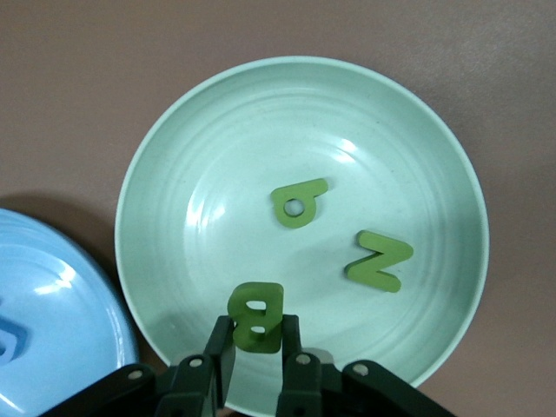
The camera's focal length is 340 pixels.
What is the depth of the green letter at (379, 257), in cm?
19.3
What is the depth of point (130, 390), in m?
0.10
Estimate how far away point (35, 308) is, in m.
0.22
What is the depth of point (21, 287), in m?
0.22
